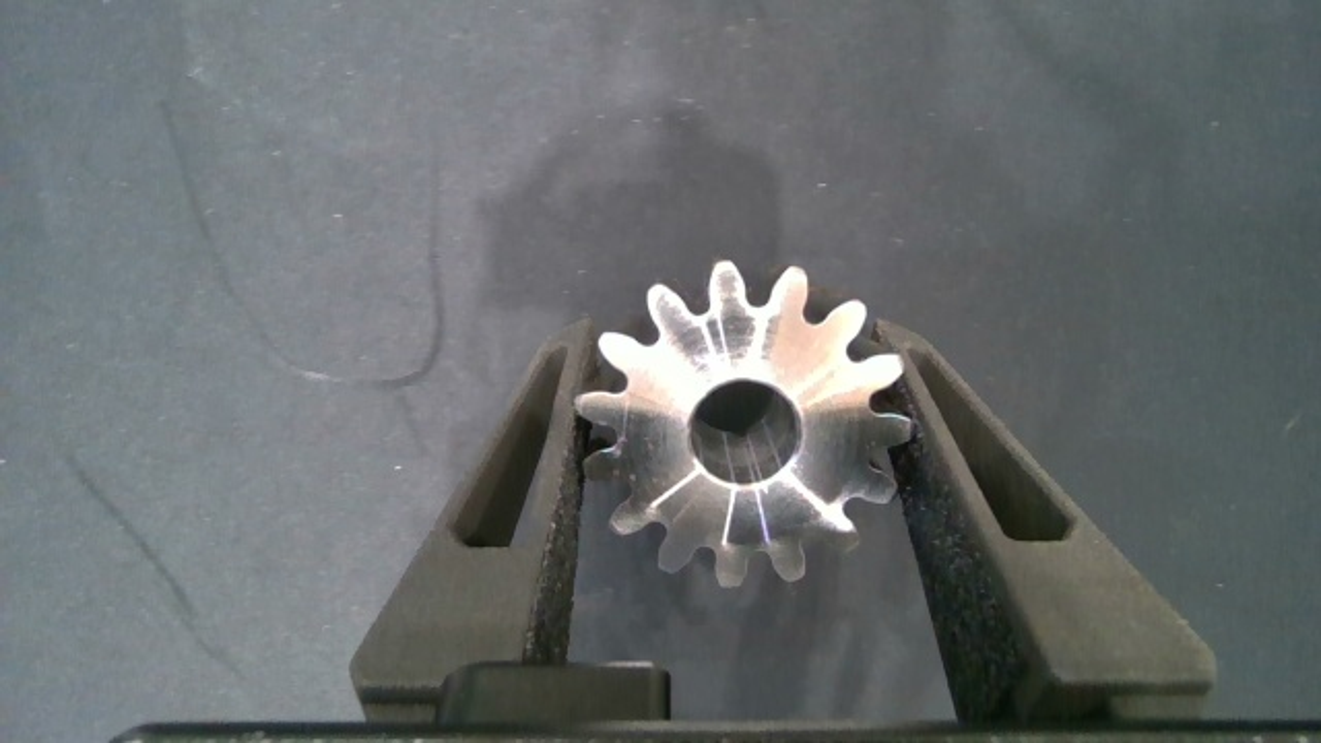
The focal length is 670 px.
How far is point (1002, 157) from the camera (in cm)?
13.7
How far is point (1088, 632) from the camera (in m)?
0.065
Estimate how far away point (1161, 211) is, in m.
0.141
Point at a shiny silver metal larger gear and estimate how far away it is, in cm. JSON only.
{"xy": [731, 488], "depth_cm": 9.8}
